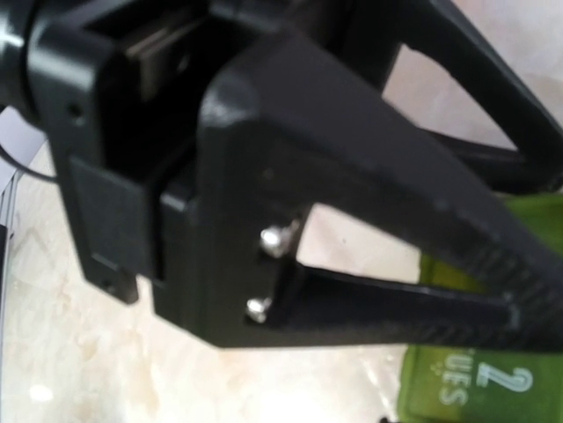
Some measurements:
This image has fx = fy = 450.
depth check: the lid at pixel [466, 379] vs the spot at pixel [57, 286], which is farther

That would be the spot at pixel [57, 286].

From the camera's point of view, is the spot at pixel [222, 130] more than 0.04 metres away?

yes

